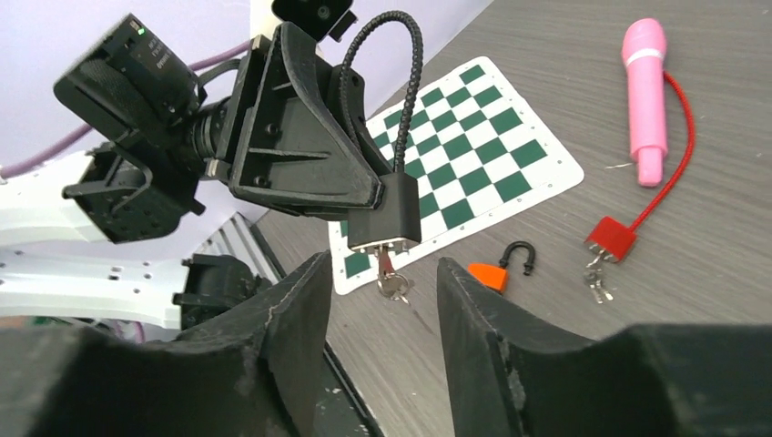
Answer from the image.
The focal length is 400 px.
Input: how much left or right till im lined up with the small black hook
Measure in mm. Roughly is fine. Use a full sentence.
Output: The side-to-side move that centers the gripper on the small black hook is 141 millimeters to the right.
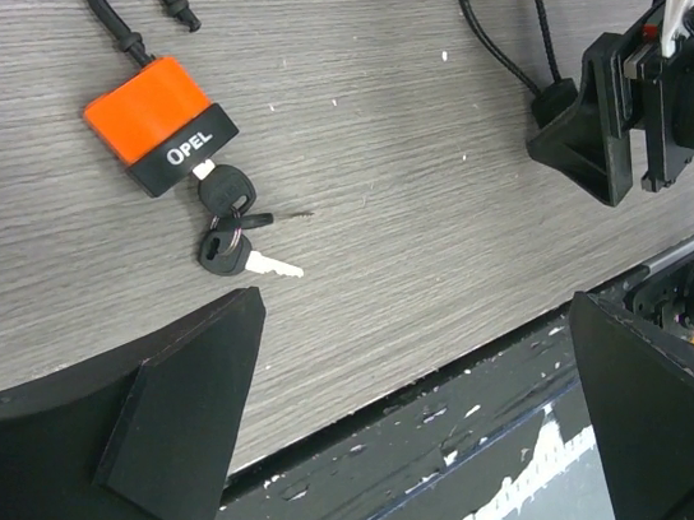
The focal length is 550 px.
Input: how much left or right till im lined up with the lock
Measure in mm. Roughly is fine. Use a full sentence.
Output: The side-to-side move that centers the gripper on the lock is 104 millimeters to the left.
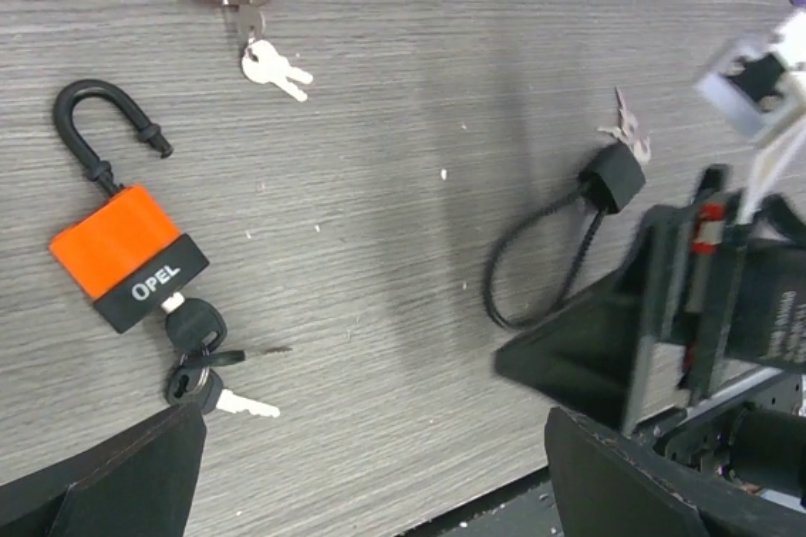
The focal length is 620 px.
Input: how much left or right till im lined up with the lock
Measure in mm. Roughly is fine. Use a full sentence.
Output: The side-to-side move that centers the gripper on the lock is 95 millimeters to the left.
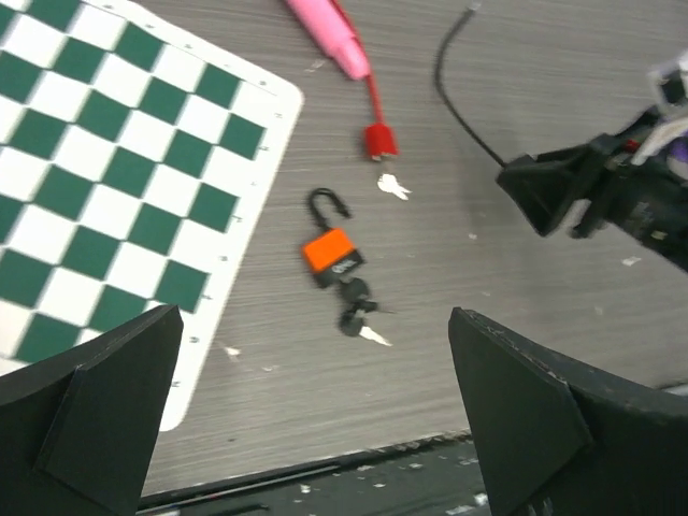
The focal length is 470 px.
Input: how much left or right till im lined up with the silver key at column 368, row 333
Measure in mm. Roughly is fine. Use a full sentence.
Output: The side-to-side move that centers the gripper on the silver key at column 368, row 333 is 46 millimeters to the right.
